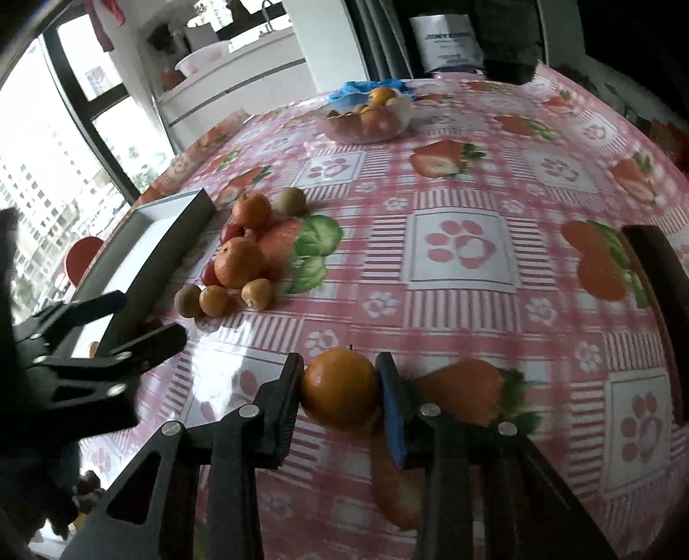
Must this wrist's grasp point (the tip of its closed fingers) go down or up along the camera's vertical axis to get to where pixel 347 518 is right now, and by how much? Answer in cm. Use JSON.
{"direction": "down", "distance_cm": 6.7}

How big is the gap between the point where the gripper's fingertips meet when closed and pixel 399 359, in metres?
0.031

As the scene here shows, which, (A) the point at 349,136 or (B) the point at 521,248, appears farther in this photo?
(A) the point at 349,136

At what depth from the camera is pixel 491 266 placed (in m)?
0.146

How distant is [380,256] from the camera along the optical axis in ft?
0.578

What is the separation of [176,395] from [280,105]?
1611 millimetres

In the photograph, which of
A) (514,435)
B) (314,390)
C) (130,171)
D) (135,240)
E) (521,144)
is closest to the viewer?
(514,435)

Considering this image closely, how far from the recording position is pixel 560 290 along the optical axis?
12.1cm

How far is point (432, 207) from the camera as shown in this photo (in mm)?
190

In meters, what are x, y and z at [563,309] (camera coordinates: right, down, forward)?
(0.133, 0.009, 0.114)

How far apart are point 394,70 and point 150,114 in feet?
5.301

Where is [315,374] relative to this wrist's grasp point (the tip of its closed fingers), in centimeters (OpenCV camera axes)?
(-1.0, -0.5, -2.7)

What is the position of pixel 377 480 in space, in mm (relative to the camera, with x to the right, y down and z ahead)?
(18, 86, 99)

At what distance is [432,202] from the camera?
0.193m

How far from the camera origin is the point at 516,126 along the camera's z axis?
0.796 feet

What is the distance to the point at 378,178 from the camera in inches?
9.13

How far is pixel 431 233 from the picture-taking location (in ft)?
0.573

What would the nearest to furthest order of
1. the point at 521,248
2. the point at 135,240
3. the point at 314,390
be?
the point at 314,390 → the point at 521,248 → the point at 135,240

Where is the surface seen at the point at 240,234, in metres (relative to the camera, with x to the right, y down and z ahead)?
(-0.088, -0.054, 0.223)

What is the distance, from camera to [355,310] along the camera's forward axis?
6.19 inches

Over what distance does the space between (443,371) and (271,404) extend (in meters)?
0.085

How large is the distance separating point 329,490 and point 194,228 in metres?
0.288

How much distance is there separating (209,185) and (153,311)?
241mm

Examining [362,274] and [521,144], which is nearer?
[362,274]

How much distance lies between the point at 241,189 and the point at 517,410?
14.04 inches

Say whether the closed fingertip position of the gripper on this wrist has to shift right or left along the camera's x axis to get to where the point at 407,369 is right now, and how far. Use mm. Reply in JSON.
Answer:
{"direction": "right", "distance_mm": 34}
